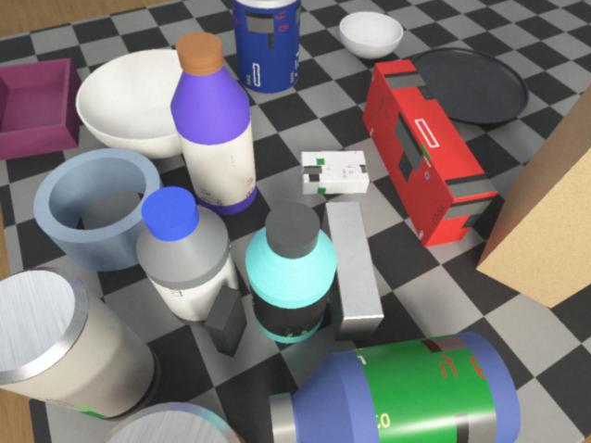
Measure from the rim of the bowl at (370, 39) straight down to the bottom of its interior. ~29 mm
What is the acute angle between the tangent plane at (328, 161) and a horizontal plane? ~0 deg
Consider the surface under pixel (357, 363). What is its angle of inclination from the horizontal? ~37 deg
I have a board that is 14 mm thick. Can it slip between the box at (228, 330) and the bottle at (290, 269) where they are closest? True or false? false
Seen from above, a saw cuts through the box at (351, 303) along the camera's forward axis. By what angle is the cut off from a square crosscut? ~86 deg
